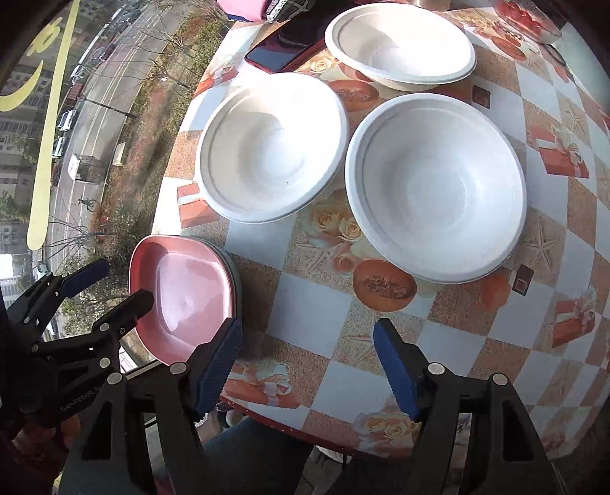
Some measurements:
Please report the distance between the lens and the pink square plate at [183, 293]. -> Approx. 23.9 cm.
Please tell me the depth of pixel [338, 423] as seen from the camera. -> Approx. 21.6 cm.
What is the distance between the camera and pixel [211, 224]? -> Approx. 25.0 cm.
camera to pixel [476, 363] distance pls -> Approx. 17.2 cm.
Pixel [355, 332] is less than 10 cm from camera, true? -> No.
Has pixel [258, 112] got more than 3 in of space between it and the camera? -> Yes.
